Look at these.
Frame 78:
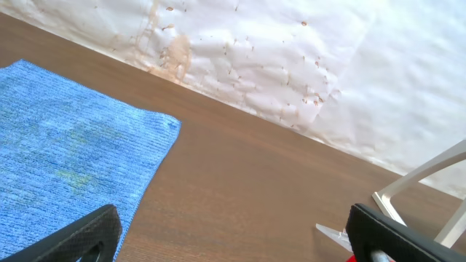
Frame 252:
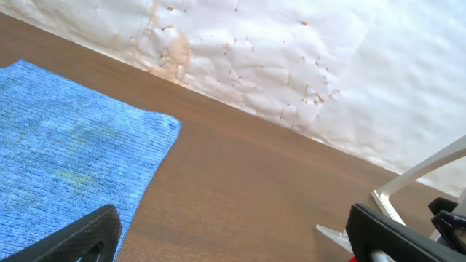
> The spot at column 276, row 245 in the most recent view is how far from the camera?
About 0.307 metres.
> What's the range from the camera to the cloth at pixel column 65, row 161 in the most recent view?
About 0.280 metres.
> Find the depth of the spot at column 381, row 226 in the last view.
About 0.073 metres.
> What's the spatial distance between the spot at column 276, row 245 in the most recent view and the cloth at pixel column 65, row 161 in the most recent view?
About 0.283 metres.
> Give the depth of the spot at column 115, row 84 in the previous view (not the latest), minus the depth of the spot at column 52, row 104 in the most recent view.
0.126 metres.
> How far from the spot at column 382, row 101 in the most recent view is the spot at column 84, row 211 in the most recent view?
About 0.679 metres.
